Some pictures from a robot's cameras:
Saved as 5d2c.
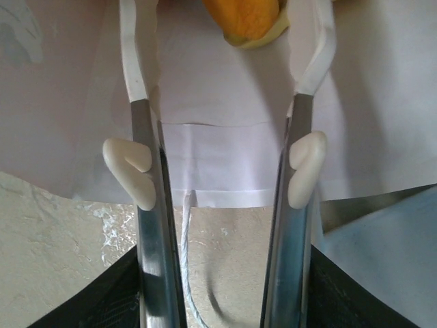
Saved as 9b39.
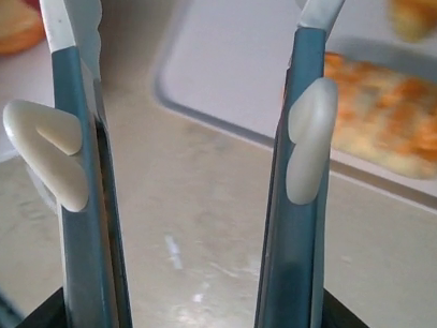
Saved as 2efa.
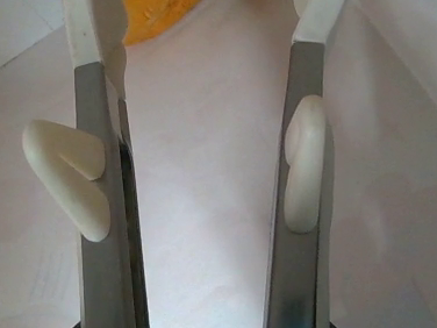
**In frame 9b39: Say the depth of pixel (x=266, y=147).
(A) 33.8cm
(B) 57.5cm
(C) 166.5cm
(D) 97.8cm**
A

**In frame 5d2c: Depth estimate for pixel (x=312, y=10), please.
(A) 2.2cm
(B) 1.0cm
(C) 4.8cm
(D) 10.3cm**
D

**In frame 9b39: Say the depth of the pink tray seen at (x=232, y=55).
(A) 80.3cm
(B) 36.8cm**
B

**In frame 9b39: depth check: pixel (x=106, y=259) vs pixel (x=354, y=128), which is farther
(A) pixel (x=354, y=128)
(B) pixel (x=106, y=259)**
A

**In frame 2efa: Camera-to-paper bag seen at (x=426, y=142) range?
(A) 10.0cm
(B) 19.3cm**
B

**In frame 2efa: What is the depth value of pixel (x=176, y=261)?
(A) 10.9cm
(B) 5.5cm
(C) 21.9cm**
C

